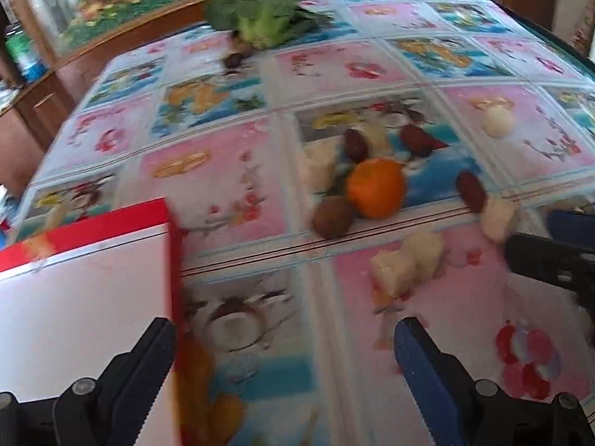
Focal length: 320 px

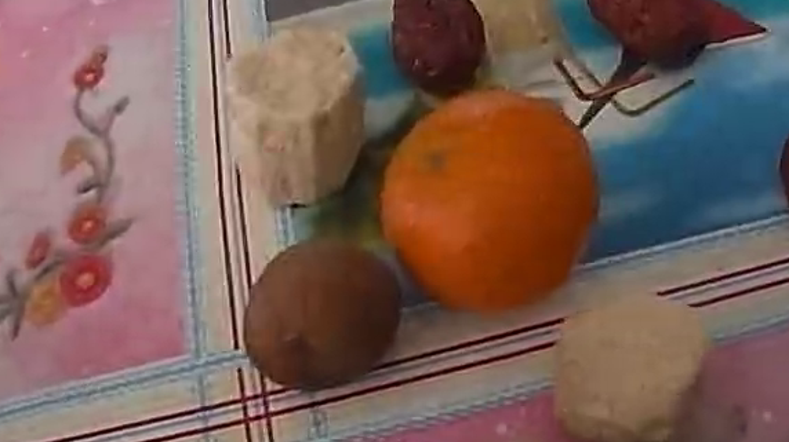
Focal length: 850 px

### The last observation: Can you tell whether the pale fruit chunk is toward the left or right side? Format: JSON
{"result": "right"}

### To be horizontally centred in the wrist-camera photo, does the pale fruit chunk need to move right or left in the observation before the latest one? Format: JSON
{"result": "left"}

